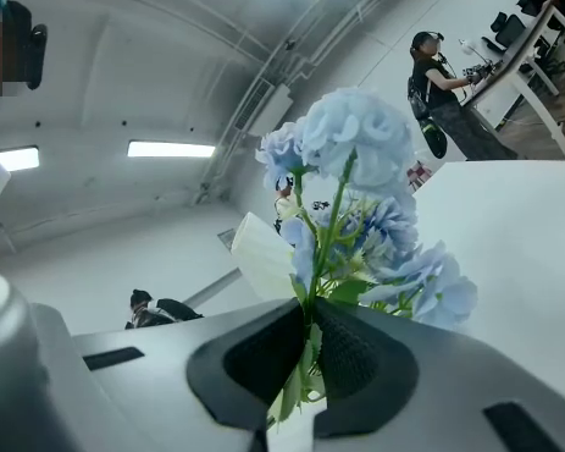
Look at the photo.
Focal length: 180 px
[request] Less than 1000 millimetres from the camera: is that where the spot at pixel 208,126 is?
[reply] no
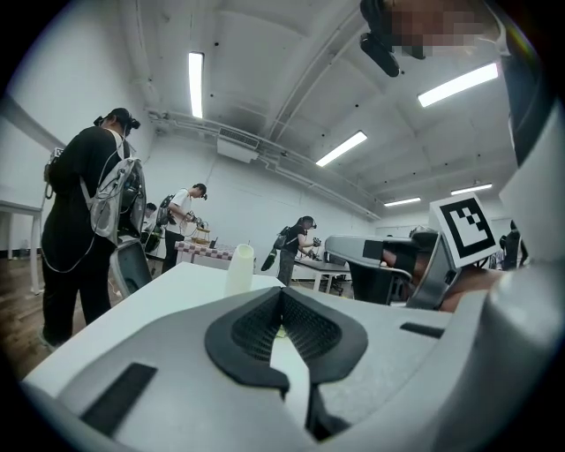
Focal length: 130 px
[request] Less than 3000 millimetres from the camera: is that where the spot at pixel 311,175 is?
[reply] no
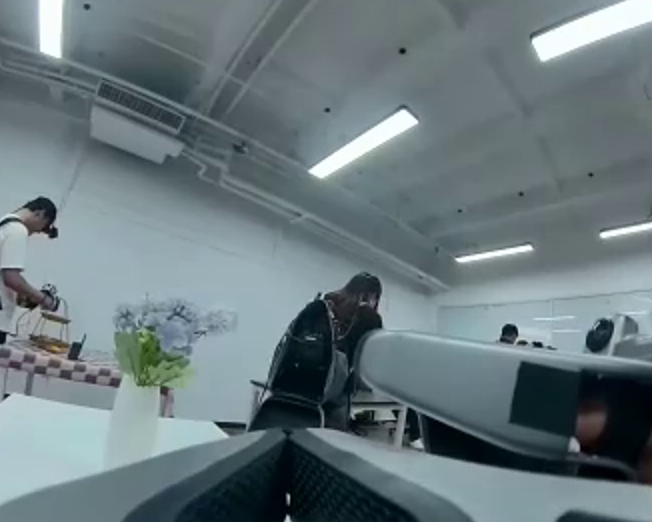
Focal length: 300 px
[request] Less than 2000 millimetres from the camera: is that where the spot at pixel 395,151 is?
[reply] no
